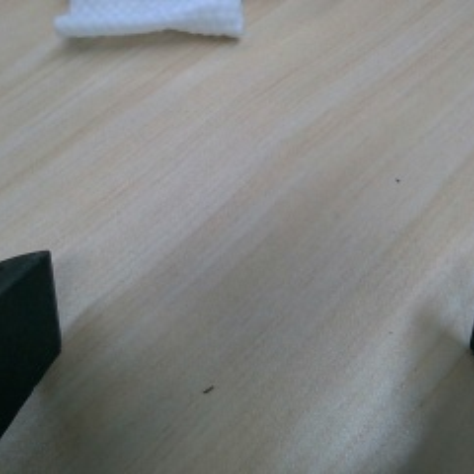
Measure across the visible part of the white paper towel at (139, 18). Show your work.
Physical size ≈ 5.7 cm
Endpoints: (58, 18), (241, 18)
Size in the image = 241 - 58 = 183 px
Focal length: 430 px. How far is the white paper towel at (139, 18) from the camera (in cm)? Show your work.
Depth = focal length · physical size / size in the image = 430 · 5.7 / 183 = 13.4 cm
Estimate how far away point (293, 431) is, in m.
0.090
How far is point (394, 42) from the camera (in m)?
0.143
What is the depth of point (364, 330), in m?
0.099
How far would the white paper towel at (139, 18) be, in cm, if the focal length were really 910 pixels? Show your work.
Depth = focal length · physical size / size in the image = 910 · 5.7 / 183 = 28.3 cm
